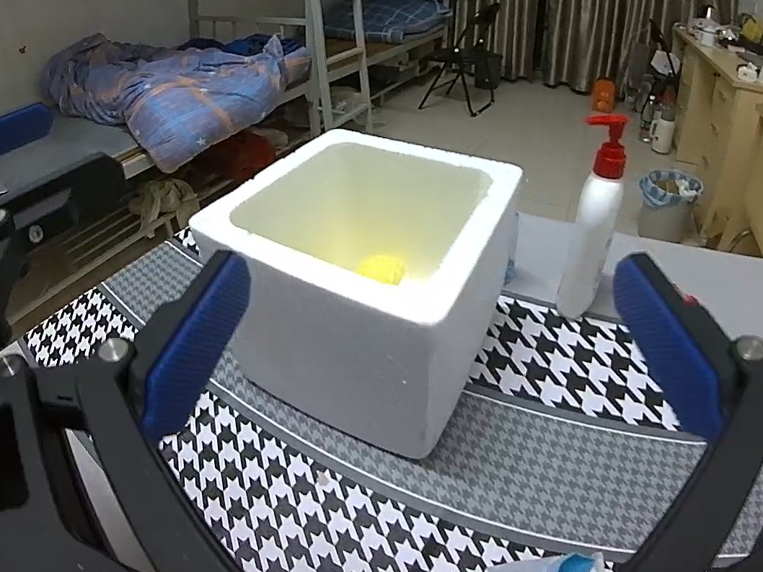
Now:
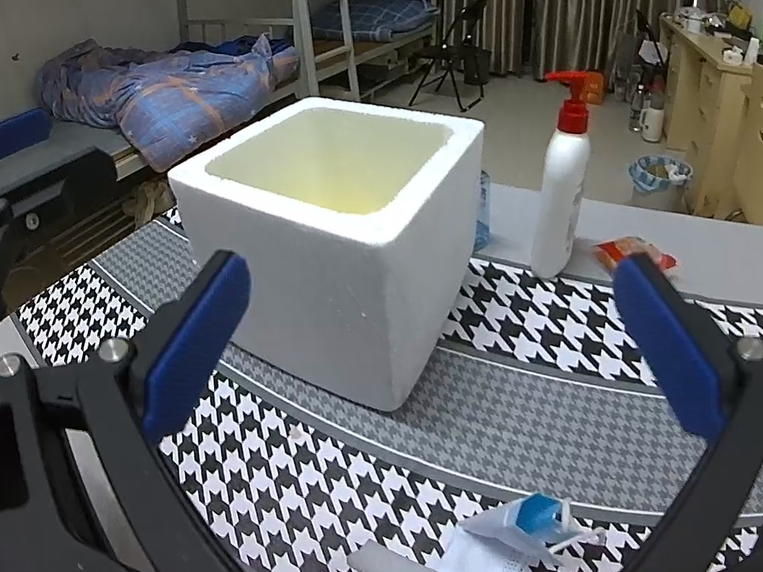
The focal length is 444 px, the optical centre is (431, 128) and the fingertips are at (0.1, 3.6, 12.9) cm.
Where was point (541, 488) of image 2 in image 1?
[565, 533]
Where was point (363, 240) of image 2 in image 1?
[411, 319]
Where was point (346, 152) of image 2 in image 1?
[377, 194]
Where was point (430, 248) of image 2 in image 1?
[470, 307]
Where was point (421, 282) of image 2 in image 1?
[459, 342]
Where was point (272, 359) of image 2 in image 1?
[297, 403]
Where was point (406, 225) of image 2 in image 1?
[455, 299]
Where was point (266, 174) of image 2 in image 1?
[294, 220]
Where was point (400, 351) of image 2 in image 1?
[434, 408]
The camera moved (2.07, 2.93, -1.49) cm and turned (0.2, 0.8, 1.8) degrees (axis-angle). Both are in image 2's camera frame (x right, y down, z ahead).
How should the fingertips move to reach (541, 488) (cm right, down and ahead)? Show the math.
In image 1: (565, 533)
Lens distortion: too large to triangulate
Depth by eye ≈ 17.4 cm
Right of the camera ≈ 5.9 cm
Down from the camera ≈ 19.4 cm
From the fingertips = (right, down, depth) - fingertips = (5.9, 19.4, 17.4) - (0.1, 3.6, 12.9) = (5.8, 15.8, 4.5) cm
Between the fingers? no
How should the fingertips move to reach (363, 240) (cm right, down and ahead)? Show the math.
In image 1: (411, 319)
Lens distortion: too large to triangulate
Depth by eye ≈ 18.2 cm
Right of the camera ≈ -2.9 cm
Down from the camera ≈ 4.8 cm
From the fingertips = (right, down, depth) - fingertips = (-2.9, 4.8, 18.2) - (0.1, 3.6, 12.9) = (-3.0, 1.2, 5.3) cm
Between the fingers? no
